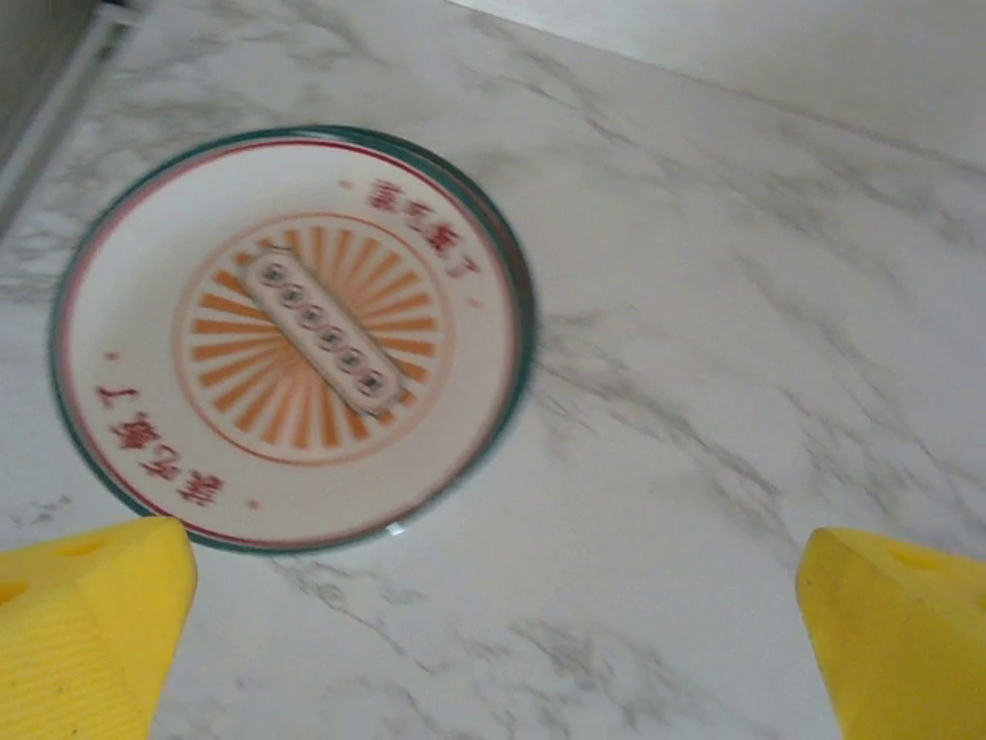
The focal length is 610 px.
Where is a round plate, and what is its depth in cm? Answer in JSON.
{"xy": [293, 324], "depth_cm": 28.1}
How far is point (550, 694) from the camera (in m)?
0.262
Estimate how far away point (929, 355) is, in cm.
33.4
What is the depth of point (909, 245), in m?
0.353
